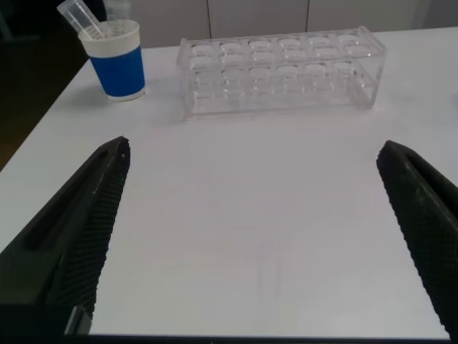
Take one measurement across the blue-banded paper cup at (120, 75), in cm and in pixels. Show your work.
Actual size ≈ 8.8 cm
Edge pixels: (110, 37), (127, 100)
Size in pixels = √((127 - 110)² + (100 - 37)²) = 65 px
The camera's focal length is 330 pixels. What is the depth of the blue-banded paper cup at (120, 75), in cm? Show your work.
Depth = focal length × actual size / size in pixels = 330 × 8.8 / 65 = 44.7 cm
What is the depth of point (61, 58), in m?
2.564
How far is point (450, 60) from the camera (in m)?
0.486
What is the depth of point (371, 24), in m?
1.147
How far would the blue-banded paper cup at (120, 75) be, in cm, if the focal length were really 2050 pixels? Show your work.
Depth = focal length × actual size / size in pixels = 2050 × 8.8 / 65 = 277.5 cm
